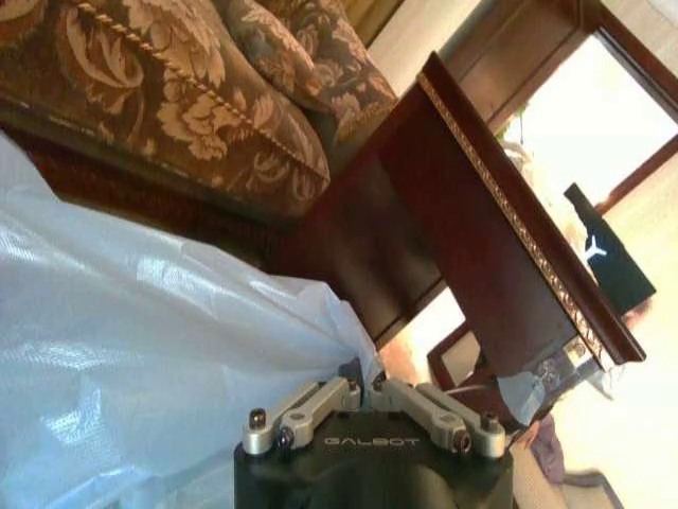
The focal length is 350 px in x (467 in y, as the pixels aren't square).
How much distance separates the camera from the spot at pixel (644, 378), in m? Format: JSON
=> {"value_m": 2.19}
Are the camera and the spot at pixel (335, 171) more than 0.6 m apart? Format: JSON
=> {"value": true}
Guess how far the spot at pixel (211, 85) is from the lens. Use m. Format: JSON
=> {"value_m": 0.77}
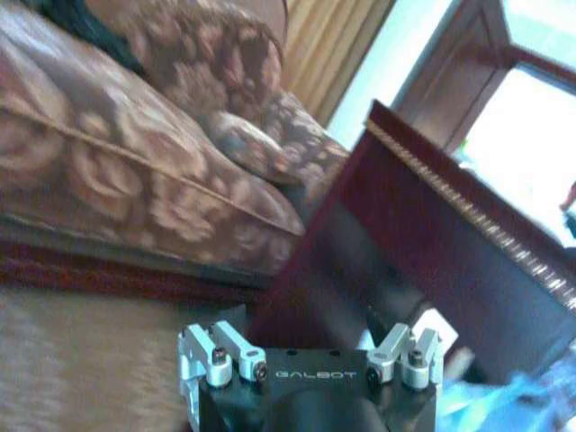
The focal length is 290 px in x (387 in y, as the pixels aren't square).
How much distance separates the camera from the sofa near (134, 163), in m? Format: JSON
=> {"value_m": 0.66}
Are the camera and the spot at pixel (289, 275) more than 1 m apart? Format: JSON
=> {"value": false}
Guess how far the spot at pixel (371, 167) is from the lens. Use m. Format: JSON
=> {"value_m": 0.59}
